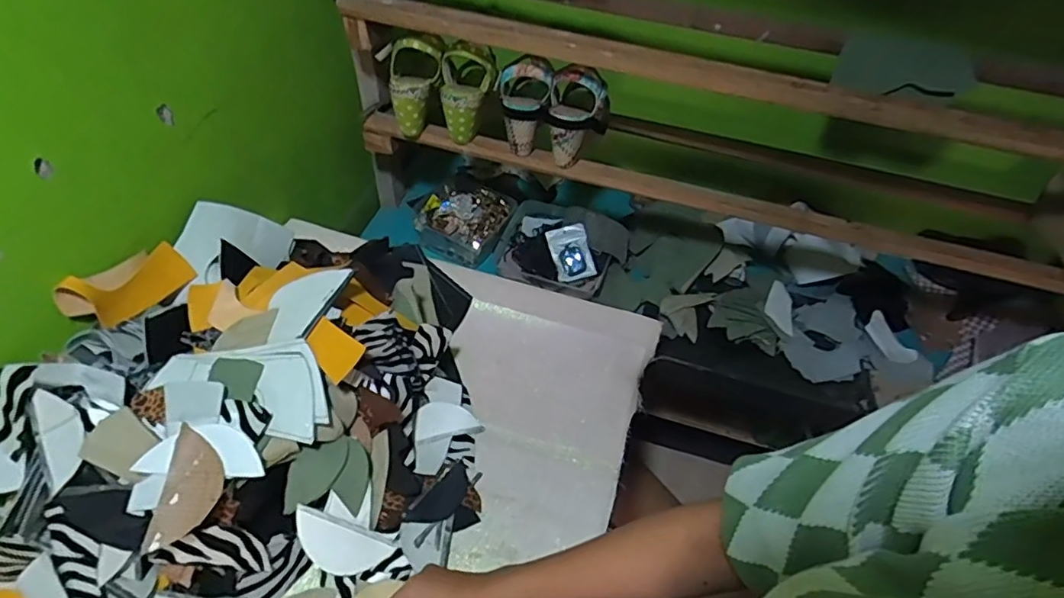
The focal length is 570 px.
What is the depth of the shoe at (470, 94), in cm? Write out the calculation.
Edges: (482, 45), (455, 143)
Physical span across the line of sight ≈ 15.7 cm
Span in pixels = √((482 - 455)² + (143 - 45)²) = 102 px
Depth = focal length · physical span / span in pixels = 570 · 15.7 / 102 = 87.7 cm
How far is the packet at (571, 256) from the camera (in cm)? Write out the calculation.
Edges: (563, 226), (579, 280)
Physical span across the line of sight ≈ 10.2 cm
Span in pixels = √((579 - 563)² + (280 - 226)²) = 56 px
Depth = focal length · physical span / span in pixels = 570 · 10.2 / 56 = 103.8 cm
